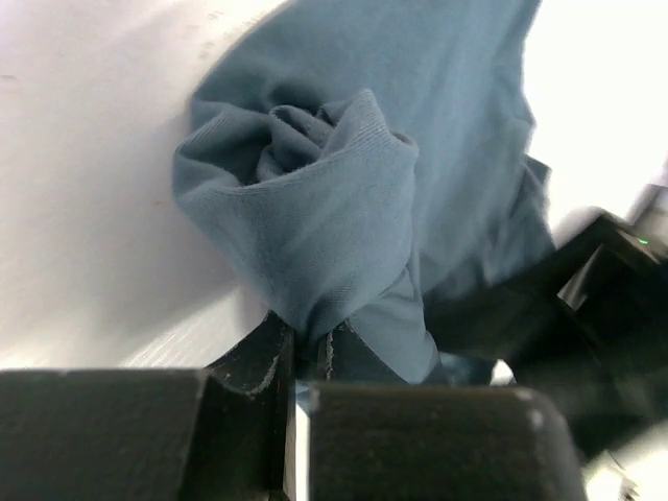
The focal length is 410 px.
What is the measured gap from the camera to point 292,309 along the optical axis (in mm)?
120

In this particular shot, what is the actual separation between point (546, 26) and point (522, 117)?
5.3 centimetres

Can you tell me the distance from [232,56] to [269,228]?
5.7 centimetres

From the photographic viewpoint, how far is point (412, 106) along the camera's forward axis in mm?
179

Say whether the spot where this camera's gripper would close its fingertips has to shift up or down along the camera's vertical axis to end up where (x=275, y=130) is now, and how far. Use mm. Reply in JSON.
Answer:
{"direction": "up", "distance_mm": 57}

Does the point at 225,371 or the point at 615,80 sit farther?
the point at 615,80

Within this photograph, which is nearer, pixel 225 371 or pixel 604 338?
pixel 225 371

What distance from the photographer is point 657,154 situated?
1.579ft

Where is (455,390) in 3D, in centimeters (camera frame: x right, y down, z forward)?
(1.0, 1.1, 3.2)

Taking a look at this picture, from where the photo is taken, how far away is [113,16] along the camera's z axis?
0.103 meters

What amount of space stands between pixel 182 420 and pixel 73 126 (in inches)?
4.08

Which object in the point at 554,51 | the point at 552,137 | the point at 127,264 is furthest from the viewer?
the point at 552,137

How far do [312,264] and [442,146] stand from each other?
0.117 meters

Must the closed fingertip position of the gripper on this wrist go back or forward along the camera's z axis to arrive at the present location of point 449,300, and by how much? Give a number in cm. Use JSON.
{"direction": "forward", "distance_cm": 6.4}

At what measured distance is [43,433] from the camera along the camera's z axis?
0.030 meters

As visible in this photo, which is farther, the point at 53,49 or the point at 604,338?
the point at 604,338

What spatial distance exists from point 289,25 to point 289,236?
73mm

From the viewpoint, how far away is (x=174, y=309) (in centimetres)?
14.4

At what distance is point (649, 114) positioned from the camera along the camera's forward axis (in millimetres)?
411

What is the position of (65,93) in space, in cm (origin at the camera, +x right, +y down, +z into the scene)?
(-6.8, -4.1, 10.2)

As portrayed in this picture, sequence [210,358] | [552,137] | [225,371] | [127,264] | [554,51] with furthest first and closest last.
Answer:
[552,137] → [554,51] → [210,358] → [127,264] → [225,371]

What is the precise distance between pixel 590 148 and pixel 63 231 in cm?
38.1

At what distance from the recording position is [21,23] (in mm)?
93

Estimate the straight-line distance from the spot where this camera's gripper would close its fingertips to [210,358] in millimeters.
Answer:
50

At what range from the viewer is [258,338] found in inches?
3.86

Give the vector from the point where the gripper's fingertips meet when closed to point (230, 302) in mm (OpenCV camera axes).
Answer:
(-34, 1, 9)

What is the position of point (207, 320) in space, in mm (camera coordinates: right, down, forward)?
(-47, 26, 154)
